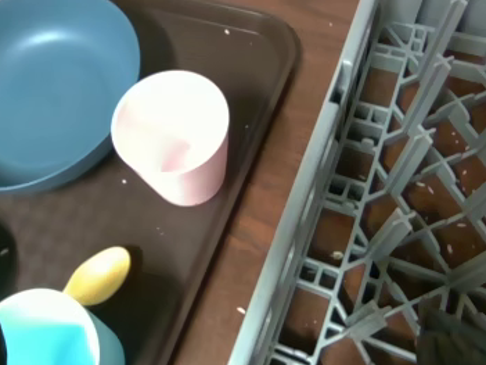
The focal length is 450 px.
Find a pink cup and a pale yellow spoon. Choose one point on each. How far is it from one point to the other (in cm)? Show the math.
Pink cup: pixel (171, 120), depth ~ 32.5 cm
Pale yellow spoon: pixel (97, 279), depth ~ 32.6 cm
Offset in the image plane ~ 12.7 cm
Depth offset = 32.6 - 32.5 = 0.1 cm
Distance = sqrt(offset in the image plane**2 + depth offset**2) = sqrt(12.7**2 + 0.1**2) = 12.7 cm
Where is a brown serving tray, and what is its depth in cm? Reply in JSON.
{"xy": [231, 43], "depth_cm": 41.0}
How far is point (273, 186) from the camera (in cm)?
34.7
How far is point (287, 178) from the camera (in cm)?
34.9
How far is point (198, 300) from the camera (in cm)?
32.1
